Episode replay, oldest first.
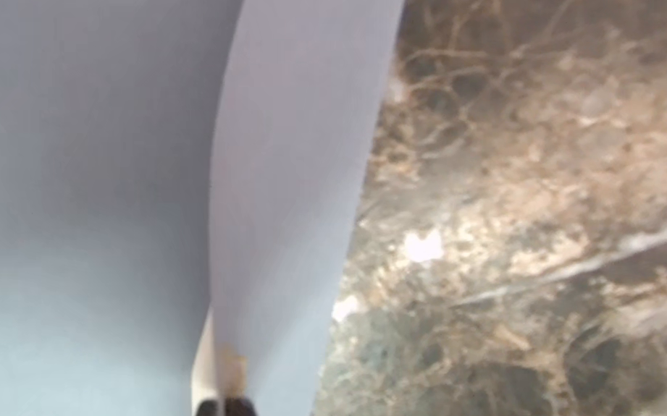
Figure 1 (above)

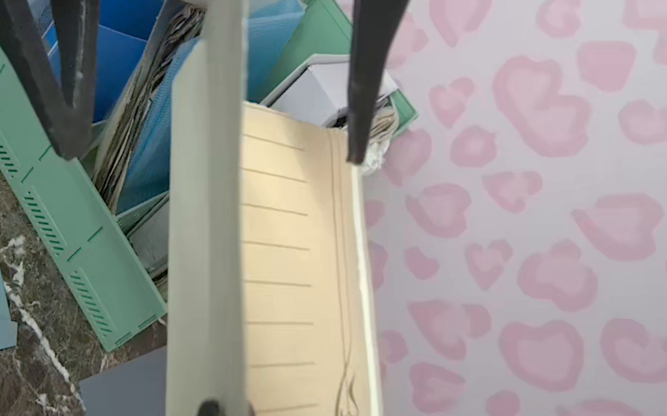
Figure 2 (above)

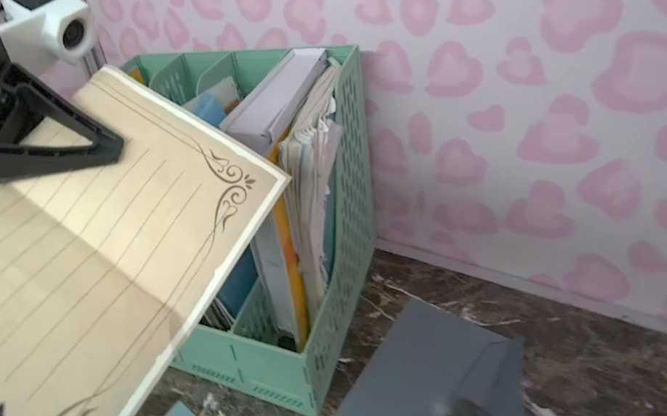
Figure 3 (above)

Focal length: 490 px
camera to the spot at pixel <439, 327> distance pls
60.9 centimeters
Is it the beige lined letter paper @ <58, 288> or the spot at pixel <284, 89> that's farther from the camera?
the spot at pixel <284, 89>
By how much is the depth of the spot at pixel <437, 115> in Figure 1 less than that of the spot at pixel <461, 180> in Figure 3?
54.3 centimeters
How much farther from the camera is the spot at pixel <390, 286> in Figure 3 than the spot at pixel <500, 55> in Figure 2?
12.2 centimeters
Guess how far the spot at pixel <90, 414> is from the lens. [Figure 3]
18.6 centimeters
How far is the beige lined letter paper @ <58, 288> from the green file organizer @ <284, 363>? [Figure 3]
31.2 centimeters
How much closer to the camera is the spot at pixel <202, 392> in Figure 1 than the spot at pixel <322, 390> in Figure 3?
42.6 centimeters
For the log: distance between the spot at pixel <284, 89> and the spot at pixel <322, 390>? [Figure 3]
29.4 centimeters
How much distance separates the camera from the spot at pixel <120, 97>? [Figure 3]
25.8 centimeters
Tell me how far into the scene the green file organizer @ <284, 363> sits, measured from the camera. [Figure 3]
49.5 centimeters
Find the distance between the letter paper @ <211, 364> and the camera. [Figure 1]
10.6 centimeters
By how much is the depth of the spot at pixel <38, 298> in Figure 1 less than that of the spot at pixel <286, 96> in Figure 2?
29.0 centimeters
